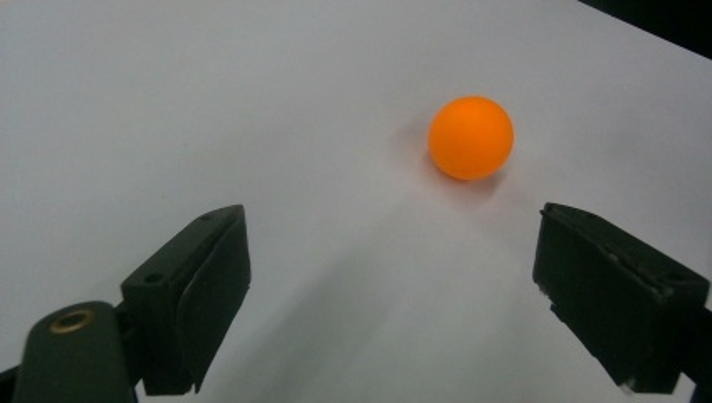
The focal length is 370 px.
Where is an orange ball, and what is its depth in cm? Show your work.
Location: (471, 141)
Opposite edges: (429, 137), (513, 137)
Size in pixels = 513 − 429 = 84 px
True size ≈ 3.8 cm
Distance = focal length × true size ÷ size in pixels = 370 × 3.8 ÷ 84 = 16.7 cm
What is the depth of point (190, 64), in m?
0.208
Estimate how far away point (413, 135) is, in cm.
20.2
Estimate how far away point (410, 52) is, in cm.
24.9
